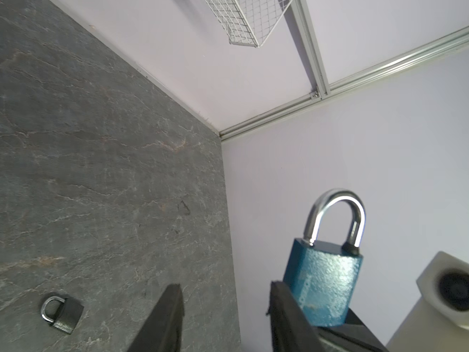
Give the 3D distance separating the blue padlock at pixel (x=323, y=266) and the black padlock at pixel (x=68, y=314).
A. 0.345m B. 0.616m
A
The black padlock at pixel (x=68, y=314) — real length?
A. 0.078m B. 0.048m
B
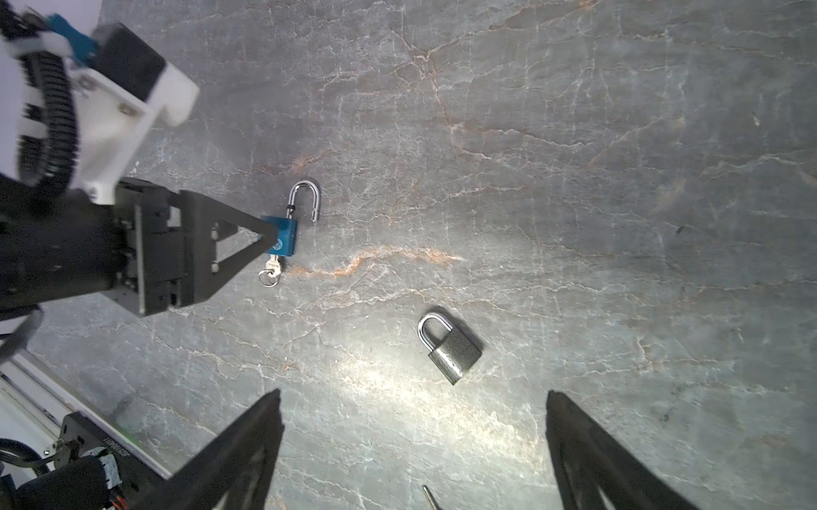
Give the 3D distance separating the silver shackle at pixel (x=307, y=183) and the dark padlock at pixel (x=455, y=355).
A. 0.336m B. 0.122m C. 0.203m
C
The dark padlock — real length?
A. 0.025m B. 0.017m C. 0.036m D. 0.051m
D
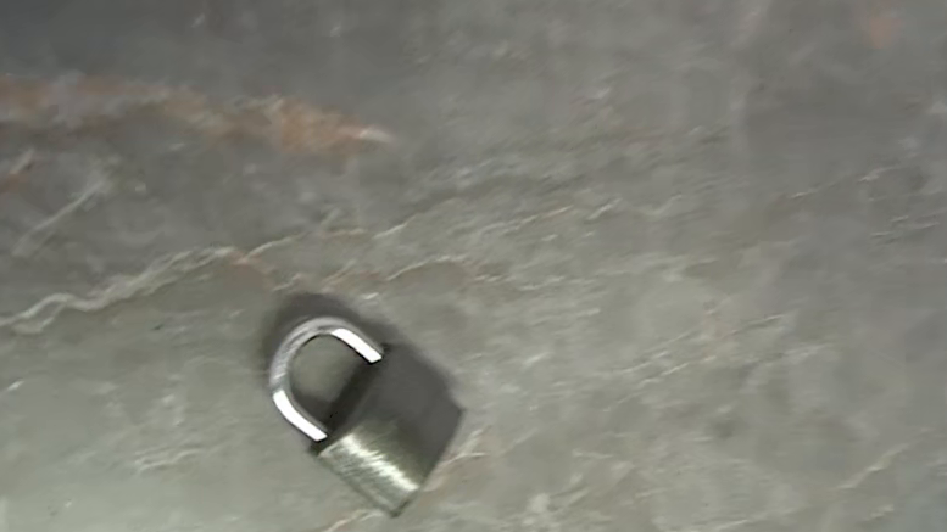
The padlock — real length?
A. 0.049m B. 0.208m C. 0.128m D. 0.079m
A
